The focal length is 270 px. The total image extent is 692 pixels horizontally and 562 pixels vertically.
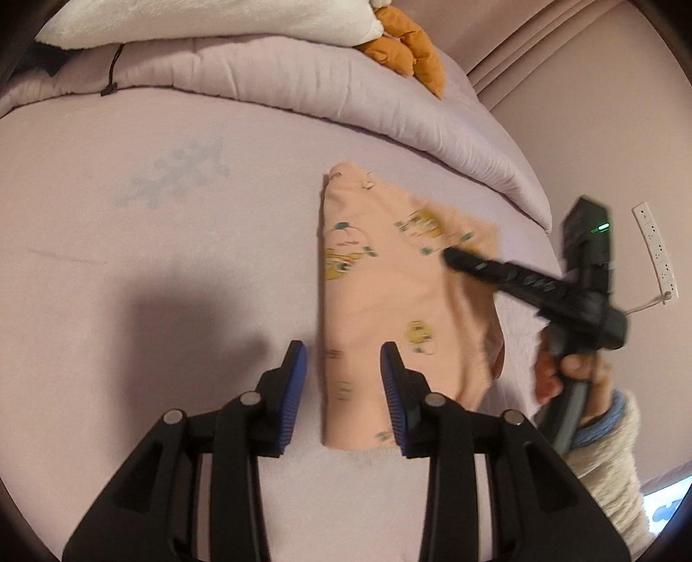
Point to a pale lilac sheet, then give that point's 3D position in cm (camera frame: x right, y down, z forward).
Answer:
[173, 260], at (-11.3, -1.6, 14.7)

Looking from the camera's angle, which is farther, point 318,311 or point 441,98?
point 441,98

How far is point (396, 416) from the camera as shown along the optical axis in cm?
8.1

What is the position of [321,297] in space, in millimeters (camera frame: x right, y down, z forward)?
(-19, 10, 197)

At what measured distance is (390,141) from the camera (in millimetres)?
348

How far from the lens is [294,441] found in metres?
0.145

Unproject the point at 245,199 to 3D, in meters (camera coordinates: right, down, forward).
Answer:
(-0.081, -0.067, 0.193)

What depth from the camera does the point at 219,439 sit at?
0.187 ft

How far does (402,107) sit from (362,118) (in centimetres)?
5.9

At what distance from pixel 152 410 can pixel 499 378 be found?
34.6 cm

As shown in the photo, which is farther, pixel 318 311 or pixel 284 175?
pixel 284 175

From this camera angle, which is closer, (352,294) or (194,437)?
(194,437)

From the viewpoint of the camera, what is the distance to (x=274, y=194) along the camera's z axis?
210 millimetres

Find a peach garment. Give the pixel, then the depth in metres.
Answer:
(389, 281), 0.209 metres

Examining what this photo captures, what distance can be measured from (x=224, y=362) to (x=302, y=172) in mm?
183

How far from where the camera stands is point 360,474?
0.508ft

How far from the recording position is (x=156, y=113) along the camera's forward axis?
0.176 m

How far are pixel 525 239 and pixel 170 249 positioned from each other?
636 millimetres

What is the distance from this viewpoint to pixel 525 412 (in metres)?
0.285
